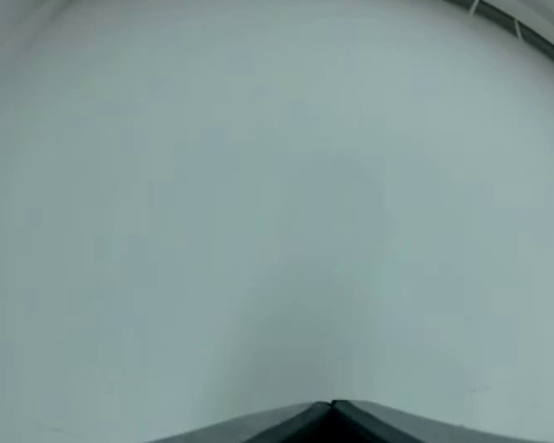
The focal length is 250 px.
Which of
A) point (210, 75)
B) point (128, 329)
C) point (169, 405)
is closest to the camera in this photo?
point (169, 405)

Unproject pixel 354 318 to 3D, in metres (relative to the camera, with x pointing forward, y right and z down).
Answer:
(0.368, 0.123, 0.155)

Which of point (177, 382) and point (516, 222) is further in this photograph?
point (516, 222)

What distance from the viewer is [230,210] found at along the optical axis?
17.81 inches

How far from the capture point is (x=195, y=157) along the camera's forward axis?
50.2 cm

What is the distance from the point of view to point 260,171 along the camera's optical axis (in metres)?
0.485

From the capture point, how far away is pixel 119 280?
40.8 cm

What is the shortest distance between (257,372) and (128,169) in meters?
0.458

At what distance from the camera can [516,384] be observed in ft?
0.947

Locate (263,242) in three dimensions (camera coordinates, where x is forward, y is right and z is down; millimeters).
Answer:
(427, -23, 34)

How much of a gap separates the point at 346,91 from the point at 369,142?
164 millimetres

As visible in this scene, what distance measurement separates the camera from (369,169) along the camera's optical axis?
487mm

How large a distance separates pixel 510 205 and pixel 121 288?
85.0 cm

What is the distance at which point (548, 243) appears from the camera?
0.420 m

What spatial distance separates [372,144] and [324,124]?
11.0cm

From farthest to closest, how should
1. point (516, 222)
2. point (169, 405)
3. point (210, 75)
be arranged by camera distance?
1. point (210, 75)
2. point (516, 222)
3. point (169, 405)

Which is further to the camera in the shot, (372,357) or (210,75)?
(210,75)

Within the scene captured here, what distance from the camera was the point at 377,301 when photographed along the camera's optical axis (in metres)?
0.378

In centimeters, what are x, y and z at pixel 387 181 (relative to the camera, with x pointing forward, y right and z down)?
(47.7, 21.7, -8.9)

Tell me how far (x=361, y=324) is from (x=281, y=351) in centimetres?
13.7

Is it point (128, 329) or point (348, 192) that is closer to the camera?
point (128, 329)

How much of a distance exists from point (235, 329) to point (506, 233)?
613 millimetres

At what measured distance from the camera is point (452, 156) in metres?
0.512
